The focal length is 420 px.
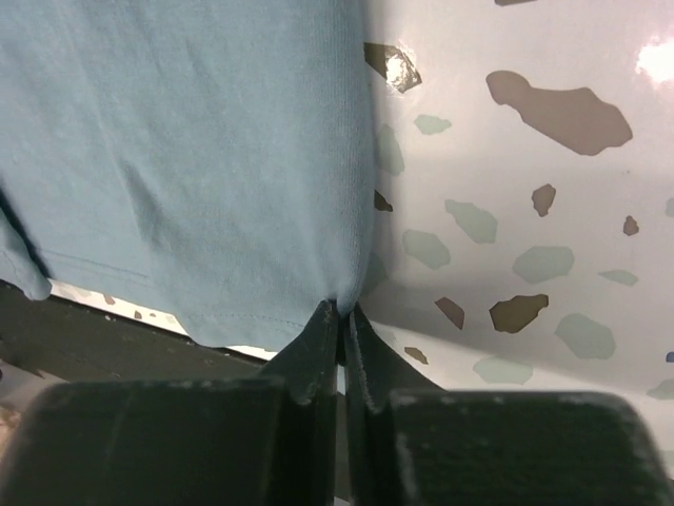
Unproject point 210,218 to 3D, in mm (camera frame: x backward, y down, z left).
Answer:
(-146, -14, 48)

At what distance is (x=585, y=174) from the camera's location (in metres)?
0.092

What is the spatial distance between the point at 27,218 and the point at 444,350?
211 mm

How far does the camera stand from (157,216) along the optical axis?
15.3 cm

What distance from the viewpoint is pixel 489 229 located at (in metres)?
0.110

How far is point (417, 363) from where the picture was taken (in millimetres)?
155

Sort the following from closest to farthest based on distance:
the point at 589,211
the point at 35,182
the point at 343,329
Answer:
the point at 589,211
the point at 343,329
the point at 35,182

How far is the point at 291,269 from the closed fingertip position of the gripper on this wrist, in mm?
24

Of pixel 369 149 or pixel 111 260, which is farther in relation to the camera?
pixel 111 260

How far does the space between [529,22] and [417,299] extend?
0.271 feet

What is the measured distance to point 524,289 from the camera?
116 mm

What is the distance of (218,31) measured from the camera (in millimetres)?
103

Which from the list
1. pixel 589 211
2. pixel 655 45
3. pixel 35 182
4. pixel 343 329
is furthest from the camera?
pixel 35 182

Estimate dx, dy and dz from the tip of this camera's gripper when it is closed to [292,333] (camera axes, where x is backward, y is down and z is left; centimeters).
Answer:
(-1.4, 1.1, 2.0)

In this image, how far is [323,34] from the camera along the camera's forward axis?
0.091 metres

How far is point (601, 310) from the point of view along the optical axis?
0.361ft

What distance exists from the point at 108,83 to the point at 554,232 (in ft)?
0.448

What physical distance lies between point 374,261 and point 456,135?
0.050m

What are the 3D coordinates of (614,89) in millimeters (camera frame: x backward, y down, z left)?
(-80, -33, -53)

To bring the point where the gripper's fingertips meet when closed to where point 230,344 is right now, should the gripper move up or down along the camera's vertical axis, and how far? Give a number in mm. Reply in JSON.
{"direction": "down", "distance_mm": 20}

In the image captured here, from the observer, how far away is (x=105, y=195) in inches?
6.56

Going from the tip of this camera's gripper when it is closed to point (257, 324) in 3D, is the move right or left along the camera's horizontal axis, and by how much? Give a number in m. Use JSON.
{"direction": "left", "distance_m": 0.035}

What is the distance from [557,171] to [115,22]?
0.123 meters

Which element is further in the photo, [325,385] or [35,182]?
[35,182]

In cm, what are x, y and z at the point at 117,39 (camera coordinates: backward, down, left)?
(-11.7, -6.3, 6.5)

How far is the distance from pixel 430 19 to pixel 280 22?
34mm

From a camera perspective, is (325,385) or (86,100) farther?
(86,100)
